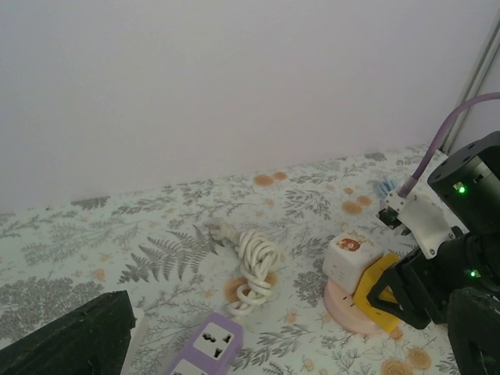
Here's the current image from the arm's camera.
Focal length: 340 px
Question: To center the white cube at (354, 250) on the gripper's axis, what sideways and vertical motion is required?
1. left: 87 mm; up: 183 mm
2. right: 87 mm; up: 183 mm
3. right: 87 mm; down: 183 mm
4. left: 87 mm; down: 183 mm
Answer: 3. right: 87 mm; down: 183 mm

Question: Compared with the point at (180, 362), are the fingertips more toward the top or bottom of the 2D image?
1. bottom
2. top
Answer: 2. top

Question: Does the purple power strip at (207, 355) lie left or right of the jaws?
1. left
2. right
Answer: 1. left

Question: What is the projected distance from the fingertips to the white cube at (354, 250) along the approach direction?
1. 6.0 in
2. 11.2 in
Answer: 2. 11.2 in

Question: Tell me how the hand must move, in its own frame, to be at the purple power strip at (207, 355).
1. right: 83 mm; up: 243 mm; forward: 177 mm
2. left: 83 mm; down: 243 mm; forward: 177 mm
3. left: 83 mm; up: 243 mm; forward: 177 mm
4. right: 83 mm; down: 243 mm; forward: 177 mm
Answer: 2. left: 83 mm; down: 243 mm; forward: 177 mm

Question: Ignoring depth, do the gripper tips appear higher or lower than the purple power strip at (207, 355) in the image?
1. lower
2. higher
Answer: 2. higher

